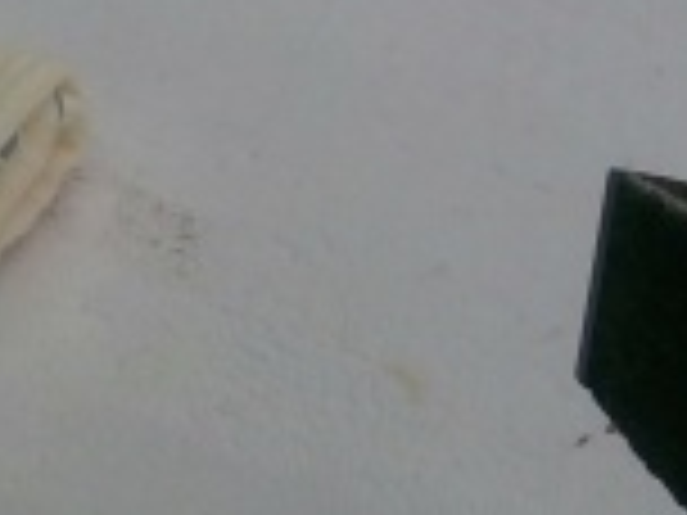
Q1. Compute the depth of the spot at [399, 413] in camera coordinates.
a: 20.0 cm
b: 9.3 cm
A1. a

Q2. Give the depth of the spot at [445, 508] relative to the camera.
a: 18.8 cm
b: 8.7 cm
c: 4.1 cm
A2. a

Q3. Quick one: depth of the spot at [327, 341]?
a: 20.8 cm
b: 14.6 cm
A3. a

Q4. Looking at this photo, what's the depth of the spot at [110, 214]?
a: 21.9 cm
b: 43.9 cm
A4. a

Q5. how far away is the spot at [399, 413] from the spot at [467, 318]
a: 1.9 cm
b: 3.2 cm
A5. b

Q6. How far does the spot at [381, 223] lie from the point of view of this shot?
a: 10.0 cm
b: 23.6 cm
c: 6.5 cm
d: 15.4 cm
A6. b

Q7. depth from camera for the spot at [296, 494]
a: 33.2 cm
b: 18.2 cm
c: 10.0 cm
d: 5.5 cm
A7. b

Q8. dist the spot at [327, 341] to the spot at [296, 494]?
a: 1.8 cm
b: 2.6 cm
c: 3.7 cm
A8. c

